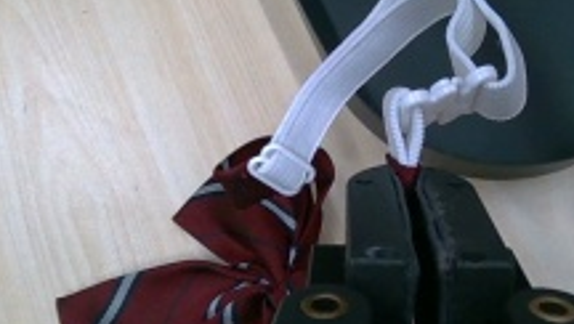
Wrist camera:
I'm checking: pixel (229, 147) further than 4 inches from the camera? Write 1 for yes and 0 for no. 1
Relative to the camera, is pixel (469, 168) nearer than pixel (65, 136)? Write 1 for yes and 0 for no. 1
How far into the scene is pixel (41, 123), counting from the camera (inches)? roughly 10.1 inches
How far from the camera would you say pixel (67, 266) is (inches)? roughly 9.5 inches
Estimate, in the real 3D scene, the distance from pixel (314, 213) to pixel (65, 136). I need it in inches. roughly 4.4 inches
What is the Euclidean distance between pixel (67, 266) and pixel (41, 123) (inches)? roughly 2.5 inches
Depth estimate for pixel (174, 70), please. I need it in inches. roughly 10.0 inches
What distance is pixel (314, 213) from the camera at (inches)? roughly 8.9 inches
